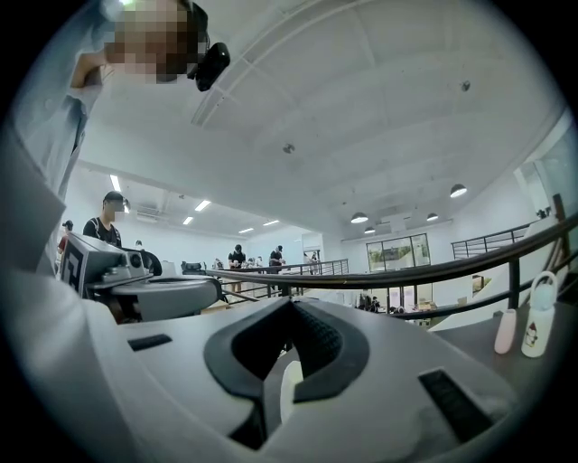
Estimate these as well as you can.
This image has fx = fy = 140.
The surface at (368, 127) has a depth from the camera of 2.22 m.
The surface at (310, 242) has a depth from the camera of 5.89 m.
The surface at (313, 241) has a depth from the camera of 5.81 m.
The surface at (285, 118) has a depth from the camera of 2.12 m.
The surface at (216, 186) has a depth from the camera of 2.27 m.
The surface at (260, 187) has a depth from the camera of 3.01 m.
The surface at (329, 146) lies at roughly 2.81 m from the camera.
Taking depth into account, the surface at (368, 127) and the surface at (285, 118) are 1.74 m apart.
